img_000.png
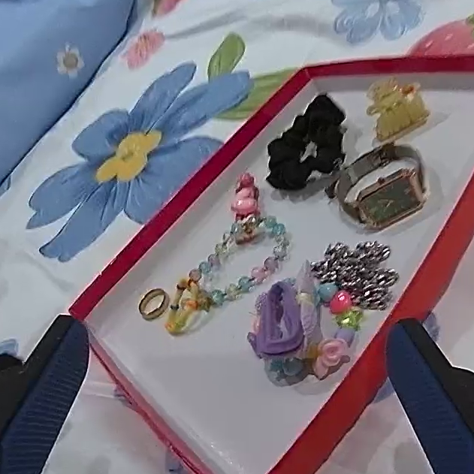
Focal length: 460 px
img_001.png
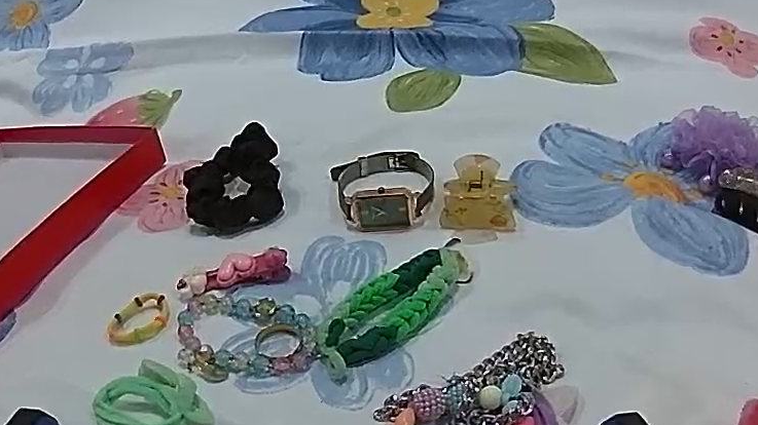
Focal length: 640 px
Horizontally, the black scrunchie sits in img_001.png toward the left.
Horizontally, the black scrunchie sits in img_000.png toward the right.
